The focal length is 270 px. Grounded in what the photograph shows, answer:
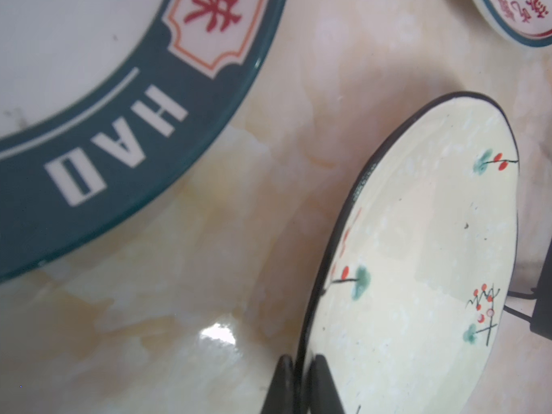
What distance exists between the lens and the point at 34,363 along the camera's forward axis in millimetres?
86

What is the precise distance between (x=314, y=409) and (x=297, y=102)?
97 millimetres

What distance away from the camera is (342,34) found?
0.112 meters

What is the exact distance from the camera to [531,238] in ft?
0.740

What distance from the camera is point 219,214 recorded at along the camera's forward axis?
10.2cm

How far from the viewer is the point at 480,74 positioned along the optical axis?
157mm

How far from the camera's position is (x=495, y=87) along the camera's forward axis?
16.6cm

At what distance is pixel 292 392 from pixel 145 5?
0.106 m

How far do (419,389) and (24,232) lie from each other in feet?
0.669

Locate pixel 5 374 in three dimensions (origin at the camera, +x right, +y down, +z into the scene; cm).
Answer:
(-7.7, 4.5, 8.3)

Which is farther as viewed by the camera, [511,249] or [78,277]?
[511,249]

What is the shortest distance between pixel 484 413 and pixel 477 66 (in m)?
0.303

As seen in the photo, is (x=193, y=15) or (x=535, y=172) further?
(x=535, y=172)

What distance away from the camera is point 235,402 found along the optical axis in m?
0.118

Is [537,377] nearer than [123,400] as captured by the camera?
No

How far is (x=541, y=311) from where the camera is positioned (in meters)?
0.191

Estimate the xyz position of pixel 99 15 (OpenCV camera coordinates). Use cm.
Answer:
(-4.3, -4.5, 7.4)

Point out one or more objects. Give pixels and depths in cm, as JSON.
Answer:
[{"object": "cream floral plate", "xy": [417, 268], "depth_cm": 14.3}, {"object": "dark-green-rimmed lettered plate", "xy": [91, 152], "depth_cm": 7.2}]
